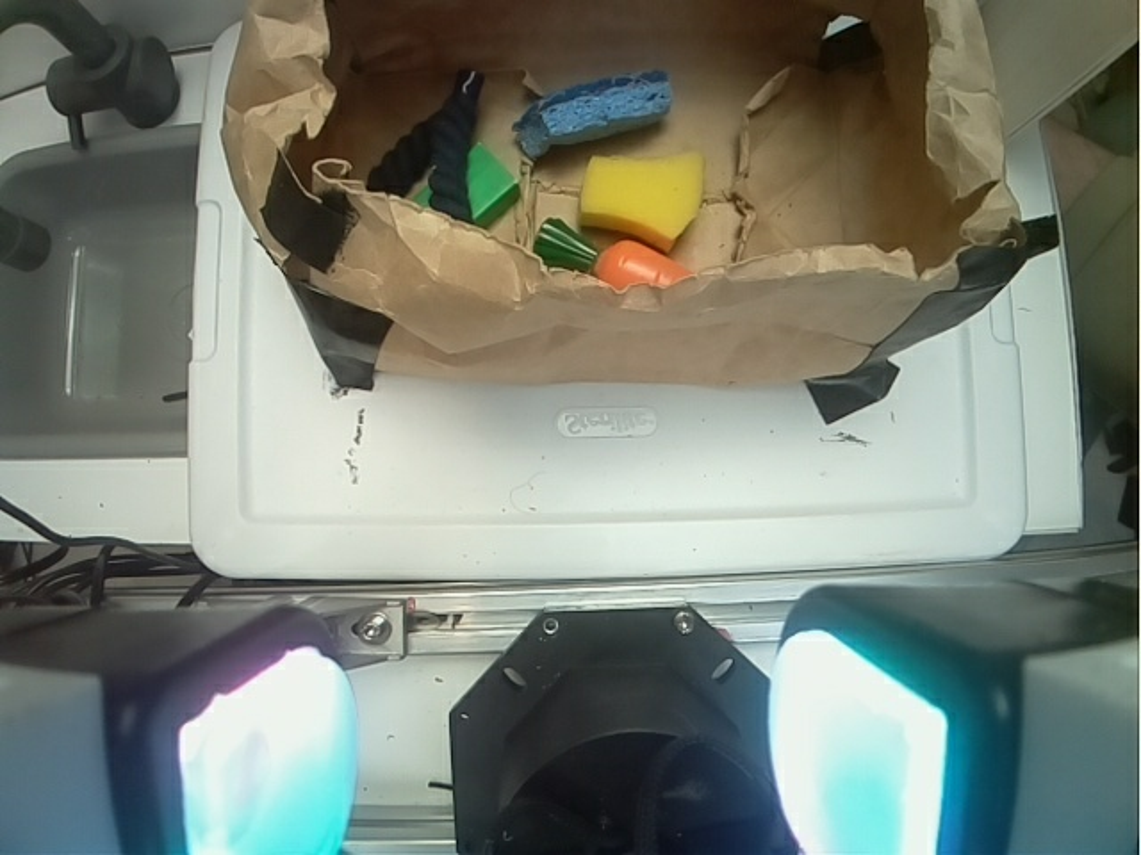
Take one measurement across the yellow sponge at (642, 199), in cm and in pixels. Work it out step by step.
Real span ~ 5.3 cm
Edge pixels: (581, 196), (699, 203)
Apparent span = sqrt((699 - 581)**2 + (203 - 196)**2) = 118 px
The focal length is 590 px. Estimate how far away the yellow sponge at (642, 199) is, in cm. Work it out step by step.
Distance from the camera = focal length * real span / apparent span = 590 * 5.3 / 118 = 26.5 cm
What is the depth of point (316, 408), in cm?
28.6
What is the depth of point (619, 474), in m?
0.28
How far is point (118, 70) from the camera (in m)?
0.28
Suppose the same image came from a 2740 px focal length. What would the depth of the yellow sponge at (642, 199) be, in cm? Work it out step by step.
Distance from the camera = focal length * real span / apparent span = 2740 * 5.3 / 118 = 123.1 cm
